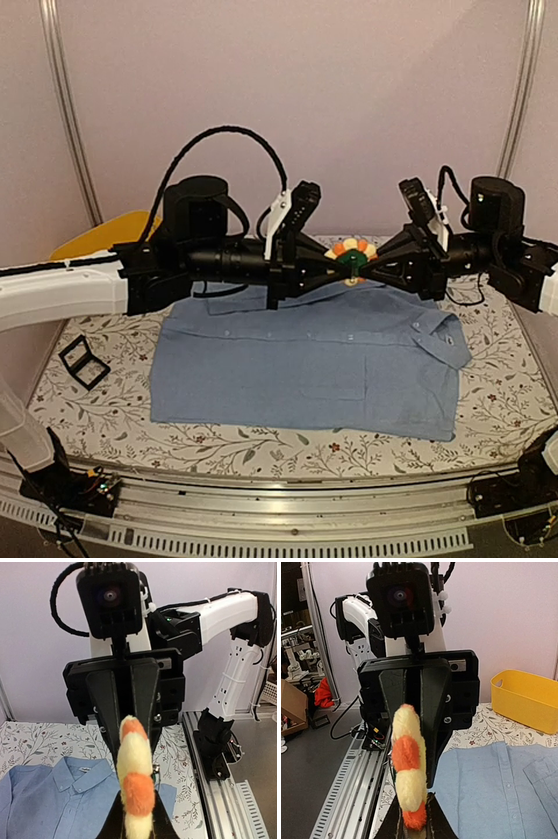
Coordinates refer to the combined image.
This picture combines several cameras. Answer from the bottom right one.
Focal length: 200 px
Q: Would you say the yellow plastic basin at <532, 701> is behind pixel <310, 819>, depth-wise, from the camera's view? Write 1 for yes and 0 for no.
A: 1
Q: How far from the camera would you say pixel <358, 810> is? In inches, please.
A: Approximately 16 inches.
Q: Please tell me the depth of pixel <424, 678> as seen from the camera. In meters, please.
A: Approximately 0.13 meters.
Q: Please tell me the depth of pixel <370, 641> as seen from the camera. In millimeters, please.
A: Approximately 290 millimeters.
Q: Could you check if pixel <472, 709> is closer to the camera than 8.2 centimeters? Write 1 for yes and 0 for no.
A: 0
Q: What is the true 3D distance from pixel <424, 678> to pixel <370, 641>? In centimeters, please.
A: Approximately 19 centimeters.
